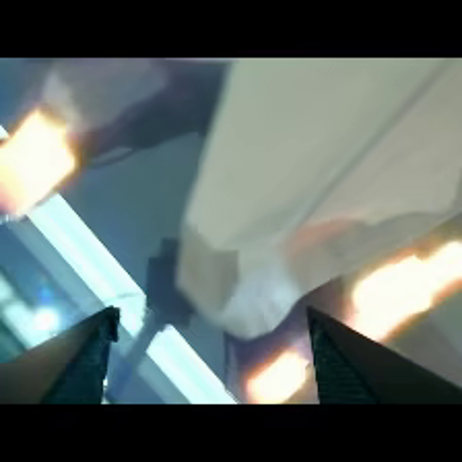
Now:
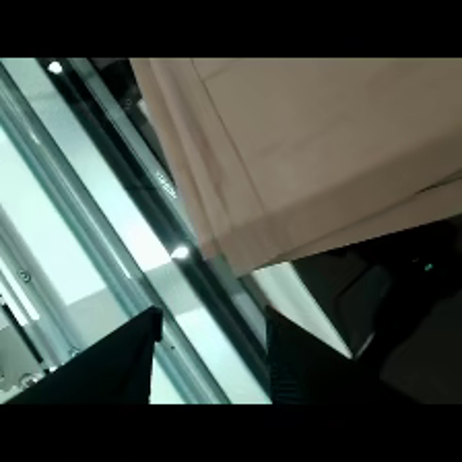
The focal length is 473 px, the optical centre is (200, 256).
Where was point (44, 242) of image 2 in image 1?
out of view
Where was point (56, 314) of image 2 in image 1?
out of view
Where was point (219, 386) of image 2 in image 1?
out of view
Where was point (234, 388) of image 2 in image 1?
out of view
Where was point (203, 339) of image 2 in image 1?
out of view
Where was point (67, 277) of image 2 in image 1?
out of view
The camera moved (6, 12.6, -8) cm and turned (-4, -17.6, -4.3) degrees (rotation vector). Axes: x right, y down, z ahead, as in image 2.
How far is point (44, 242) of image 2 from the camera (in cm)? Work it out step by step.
Match in image 1: out of view, so can't triangulate
Depth by eye ≈ 36.2 cm
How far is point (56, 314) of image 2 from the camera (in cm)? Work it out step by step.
Match in image 1: out of view, so can't triangulate
Depth by eye ≈ 36.3 cm
